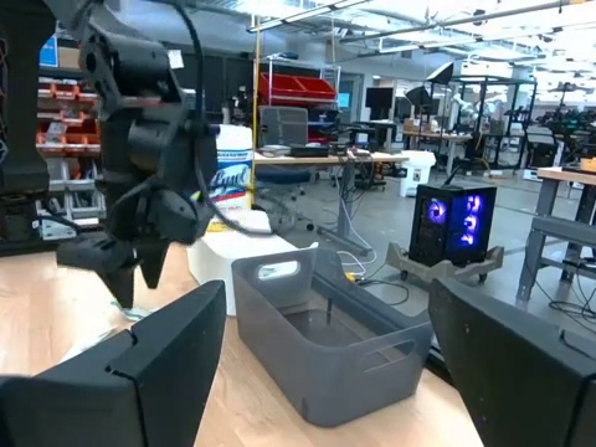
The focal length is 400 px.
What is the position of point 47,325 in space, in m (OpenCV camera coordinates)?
(-0.283, 0.116, 0.437)

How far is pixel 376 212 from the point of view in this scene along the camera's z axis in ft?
13.507

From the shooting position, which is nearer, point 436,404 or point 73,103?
point 436,404

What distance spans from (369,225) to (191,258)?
10.399 feet

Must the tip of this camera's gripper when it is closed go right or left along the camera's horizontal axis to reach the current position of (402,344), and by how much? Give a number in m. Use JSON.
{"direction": "right", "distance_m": 0.084}

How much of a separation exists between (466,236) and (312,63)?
3.803 meters

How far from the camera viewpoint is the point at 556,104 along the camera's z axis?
486.7 centimetres

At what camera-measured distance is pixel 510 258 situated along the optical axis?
9.787ft

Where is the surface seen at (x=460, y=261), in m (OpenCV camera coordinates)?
(1.029, 0.241, 2.554)

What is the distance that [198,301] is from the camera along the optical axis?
0.284 ft

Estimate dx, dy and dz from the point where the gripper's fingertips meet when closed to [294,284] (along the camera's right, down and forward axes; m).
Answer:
(-0.012, 0.056, 0.379)

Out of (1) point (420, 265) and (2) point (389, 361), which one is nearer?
(2) point (389, 361)

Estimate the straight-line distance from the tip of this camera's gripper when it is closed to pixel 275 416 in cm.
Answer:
26.6

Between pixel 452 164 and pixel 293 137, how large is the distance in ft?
8.199

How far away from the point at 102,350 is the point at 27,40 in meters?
0.601

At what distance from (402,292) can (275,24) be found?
435.2 cm

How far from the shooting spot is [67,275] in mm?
567

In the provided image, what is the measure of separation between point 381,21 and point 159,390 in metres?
5.950

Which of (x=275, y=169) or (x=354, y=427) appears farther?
(x=275, y=169)

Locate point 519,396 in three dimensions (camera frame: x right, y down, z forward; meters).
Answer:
(0.039, 0.031, 0.071)

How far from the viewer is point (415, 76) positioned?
217.36 inches

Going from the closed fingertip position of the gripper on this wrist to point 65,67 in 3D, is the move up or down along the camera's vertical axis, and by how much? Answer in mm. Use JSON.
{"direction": "up", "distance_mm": 809}

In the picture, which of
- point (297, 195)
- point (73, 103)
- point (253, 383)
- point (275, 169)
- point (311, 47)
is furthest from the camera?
point (311, 47)

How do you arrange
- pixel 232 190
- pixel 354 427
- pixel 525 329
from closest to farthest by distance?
pixel 525 329 → pixel 354 427 → pixel 232 190

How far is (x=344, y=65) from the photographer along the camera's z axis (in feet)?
17.986

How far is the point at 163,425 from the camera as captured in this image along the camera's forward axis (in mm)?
66

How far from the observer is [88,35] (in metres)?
0.360
